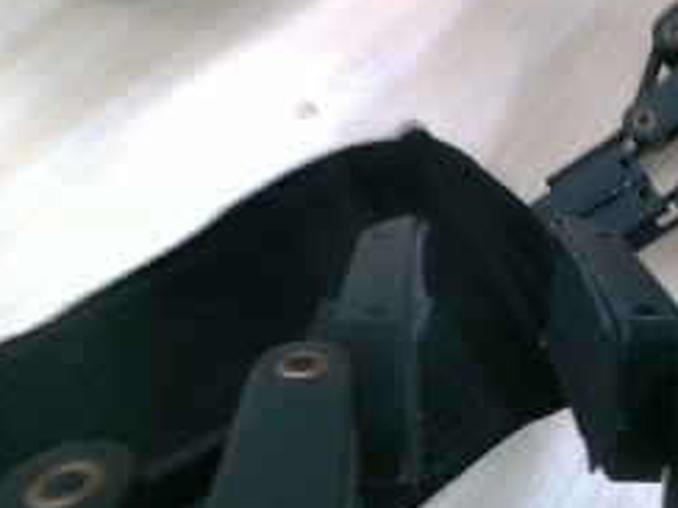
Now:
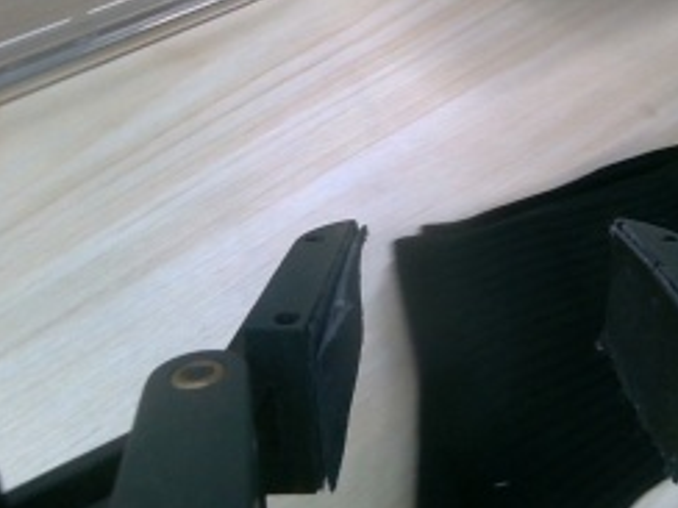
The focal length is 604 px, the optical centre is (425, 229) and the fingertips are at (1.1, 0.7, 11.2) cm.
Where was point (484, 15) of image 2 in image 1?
[77, 32]
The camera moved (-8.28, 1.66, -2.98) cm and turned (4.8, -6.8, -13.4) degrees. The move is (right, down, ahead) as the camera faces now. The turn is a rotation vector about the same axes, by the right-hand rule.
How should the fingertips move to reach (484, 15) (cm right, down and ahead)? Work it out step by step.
Match in image 1: (77, 32)
Lens distortion: small
Without the rotation = (77, 32) rotated by (-4.8, 6.8, 13.4) degrees = (218, 34)
Shift in x = 218 - 484 = -266 px
Pixels from centre = 218 - 425 = -207 px
Depth = (focal length · move right - pixels from centre · move ahead) / shift = (604 · (-8.28) - (-207) · (-2.98)) / (-266) = (-5001.12 - 616.86) / (-266) = -5617.98 / (-266) = 21.1 cm
Right of the camera = (x - centre x) · depth / focal length = (484 - 425) · 21.1 / 604 = 2.1 cm
Down from the camera = (y - centre y) · depth / focal length = (15 - 229) · 21.1 / 604 = -7.5 cm
Offset = (right, down, depth) - fingertips = (2.1, -7.5, 21.1) - (1.1, 0.7, 11.2) = (1.0, -8.2, 9.9) cm
If I closed now, would that point be between the fingertips? no
